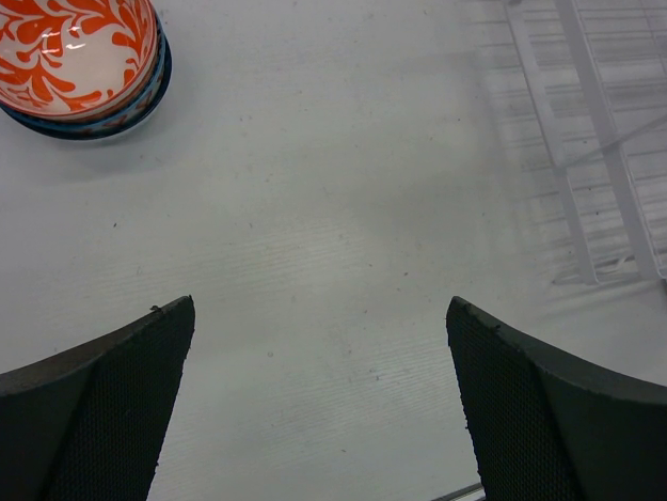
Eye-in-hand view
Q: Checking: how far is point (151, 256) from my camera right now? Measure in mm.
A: 328 mm.
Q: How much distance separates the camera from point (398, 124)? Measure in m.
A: 0.395 m.
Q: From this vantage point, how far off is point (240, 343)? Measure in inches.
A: 13.0 in.
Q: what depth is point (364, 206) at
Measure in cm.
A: 37.3 cm.
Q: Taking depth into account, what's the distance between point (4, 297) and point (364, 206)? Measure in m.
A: 0.286 m.
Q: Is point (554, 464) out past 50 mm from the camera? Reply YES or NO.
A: YES.
